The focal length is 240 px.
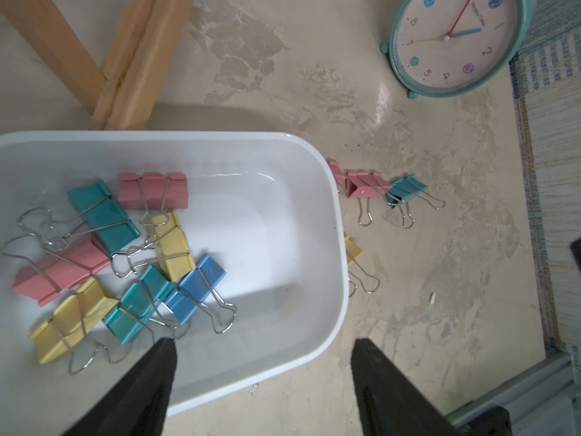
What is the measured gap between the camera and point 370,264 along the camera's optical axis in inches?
11.79

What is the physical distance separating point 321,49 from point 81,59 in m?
0.237

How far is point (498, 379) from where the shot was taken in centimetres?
40.0

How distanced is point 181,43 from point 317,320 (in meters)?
0.259

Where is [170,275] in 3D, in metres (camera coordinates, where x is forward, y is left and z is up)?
(0.180, 0.093, -0.042)

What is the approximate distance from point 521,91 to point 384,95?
356 mm

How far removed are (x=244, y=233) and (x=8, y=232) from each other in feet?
0.560

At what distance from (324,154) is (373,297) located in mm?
166

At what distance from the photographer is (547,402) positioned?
450 mm

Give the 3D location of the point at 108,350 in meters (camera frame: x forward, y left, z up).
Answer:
(0.174, 0.139, -0.094)

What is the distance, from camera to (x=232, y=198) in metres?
0.224

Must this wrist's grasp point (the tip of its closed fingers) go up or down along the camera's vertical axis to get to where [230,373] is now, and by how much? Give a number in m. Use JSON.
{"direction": "down", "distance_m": 0.056}

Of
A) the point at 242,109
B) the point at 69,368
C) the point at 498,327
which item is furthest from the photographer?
the point at 498,327

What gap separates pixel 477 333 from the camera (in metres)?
0.382

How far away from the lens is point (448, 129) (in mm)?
375

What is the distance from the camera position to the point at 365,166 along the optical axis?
302 mm

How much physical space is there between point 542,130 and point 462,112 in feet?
0.680

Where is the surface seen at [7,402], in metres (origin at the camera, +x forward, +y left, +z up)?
(0.128, 0.166, -0.101)

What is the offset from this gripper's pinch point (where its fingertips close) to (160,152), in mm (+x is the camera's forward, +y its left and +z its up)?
(63, 80, 90)

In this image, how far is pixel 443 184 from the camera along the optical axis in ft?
1.197

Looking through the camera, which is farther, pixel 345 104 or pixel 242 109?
pixel 345 104

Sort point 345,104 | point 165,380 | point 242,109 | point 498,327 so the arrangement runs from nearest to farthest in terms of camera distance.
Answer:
point 165,380, point 242,109, point 345,104, point 498,327

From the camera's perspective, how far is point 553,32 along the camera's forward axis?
461 mm

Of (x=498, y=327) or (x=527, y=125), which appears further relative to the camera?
(x=527, y=125)

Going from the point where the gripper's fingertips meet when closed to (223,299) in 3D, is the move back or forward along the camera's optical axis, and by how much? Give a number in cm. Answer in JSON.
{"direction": "forward", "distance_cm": 12.1}

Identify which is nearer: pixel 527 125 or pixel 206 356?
pixel 206 356

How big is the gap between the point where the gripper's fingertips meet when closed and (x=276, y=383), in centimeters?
17.8
